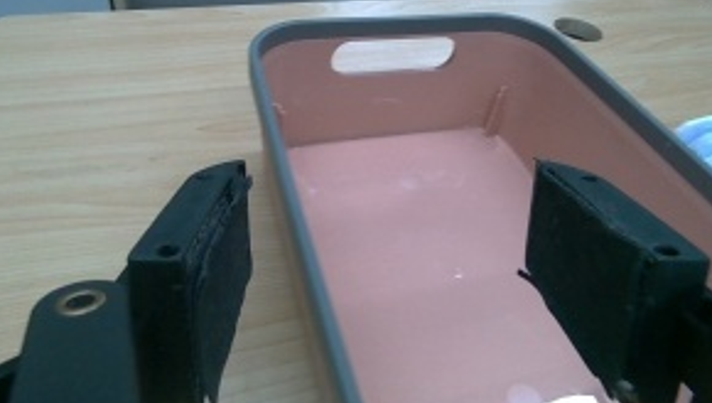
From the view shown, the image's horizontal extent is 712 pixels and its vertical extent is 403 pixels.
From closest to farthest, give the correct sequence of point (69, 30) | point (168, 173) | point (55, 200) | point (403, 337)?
point (403, 337)
point (55, 200)
point (168, 173)
point (69, 30)

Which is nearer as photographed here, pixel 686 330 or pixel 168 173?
pixel 686 330

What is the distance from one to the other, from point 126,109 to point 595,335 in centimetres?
35.7

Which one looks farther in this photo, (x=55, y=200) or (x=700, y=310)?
(x=55, y=200)

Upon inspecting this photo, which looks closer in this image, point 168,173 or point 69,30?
point 168,173

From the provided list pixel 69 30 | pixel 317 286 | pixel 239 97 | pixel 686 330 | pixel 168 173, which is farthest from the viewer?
pixel 69 30

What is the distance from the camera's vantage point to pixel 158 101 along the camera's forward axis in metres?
0.377

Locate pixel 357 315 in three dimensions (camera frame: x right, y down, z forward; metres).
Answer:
(0.000, 0.057, 0.273)

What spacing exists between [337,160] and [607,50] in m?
0.327

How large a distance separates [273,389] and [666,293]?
0.201 m

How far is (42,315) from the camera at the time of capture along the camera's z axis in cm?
6.2

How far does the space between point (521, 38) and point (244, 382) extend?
263 mm

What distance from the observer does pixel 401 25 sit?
319 mm

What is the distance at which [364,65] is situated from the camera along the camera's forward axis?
446 millimetres

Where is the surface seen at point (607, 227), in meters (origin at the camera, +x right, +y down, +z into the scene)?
(0.036, 0.004, 0.079)

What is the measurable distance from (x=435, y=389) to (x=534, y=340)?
0.197 feet

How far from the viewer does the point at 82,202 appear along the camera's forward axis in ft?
0.997

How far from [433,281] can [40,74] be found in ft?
1.061

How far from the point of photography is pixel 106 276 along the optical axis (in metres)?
0.272

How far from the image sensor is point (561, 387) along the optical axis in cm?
25.9

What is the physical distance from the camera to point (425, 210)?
330 millimetres

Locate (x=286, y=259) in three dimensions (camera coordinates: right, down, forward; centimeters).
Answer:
(-3.7, 3.0, 28.3)

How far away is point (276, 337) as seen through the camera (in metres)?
0.261
